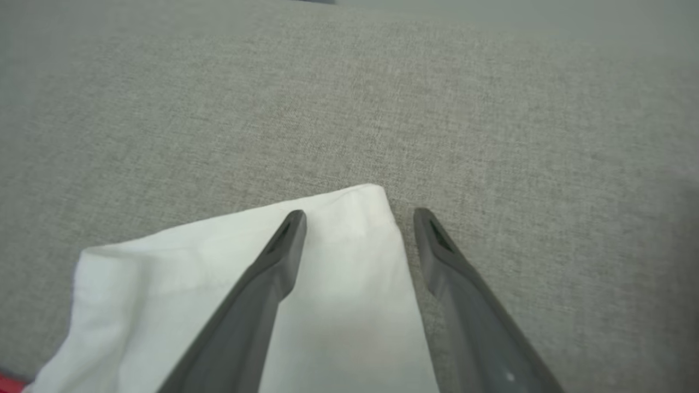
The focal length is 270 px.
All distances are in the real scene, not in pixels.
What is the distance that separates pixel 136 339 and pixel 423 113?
151mm

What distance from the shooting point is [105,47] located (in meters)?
0.166

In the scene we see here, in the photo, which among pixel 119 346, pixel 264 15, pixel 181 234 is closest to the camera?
pixel 119 346

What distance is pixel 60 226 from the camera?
0.392 feet

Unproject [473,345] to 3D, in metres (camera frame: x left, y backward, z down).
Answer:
(-0.029, -0.062, 0.034)

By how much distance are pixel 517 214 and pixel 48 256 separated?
0.207 meters

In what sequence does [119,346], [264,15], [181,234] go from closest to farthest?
[119,346], [181,234], [264,15]

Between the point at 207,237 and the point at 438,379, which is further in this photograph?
the point at 207,237

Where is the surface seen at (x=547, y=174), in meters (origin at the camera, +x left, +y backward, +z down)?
(-0.088, -0.118, -0.010)

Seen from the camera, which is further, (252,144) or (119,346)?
(252,144)

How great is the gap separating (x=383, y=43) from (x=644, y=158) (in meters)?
0.143

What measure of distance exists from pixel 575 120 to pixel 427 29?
9.5 centimetres

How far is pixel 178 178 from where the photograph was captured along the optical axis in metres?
0.124

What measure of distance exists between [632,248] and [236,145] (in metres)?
0.177

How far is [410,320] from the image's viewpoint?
9.7cm

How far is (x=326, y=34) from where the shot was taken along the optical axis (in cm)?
16.2

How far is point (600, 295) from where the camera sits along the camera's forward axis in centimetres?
9.9

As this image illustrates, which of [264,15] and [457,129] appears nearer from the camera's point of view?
[457,129]

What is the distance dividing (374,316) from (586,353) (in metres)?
0.077

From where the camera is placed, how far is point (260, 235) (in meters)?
0.112

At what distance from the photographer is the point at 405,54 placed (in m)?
0.151

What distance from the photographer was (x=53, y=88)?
0.154 metres

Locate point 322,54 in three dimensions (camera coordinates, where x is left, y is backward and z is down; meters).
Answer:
(0.015, -0.153, -0.082)
